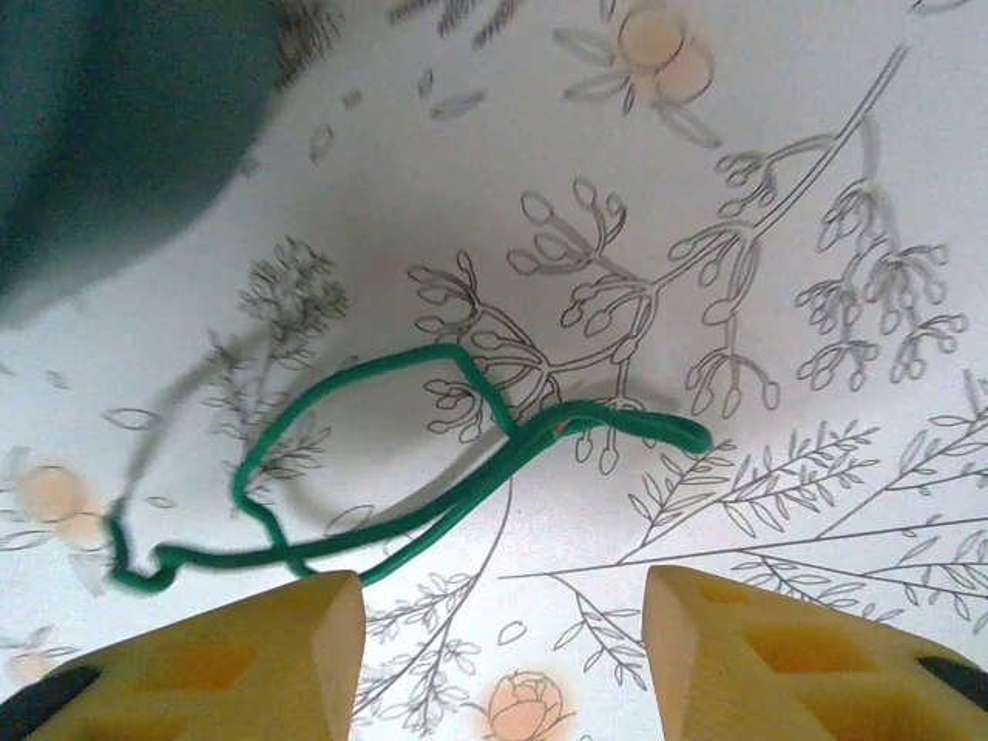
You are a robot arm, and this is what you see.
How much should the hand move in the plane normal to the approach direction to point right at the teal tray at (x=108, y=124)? left 6.6 cm, up 6.7 cm
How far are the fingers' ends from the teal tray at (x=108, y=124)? ~10.1 cm
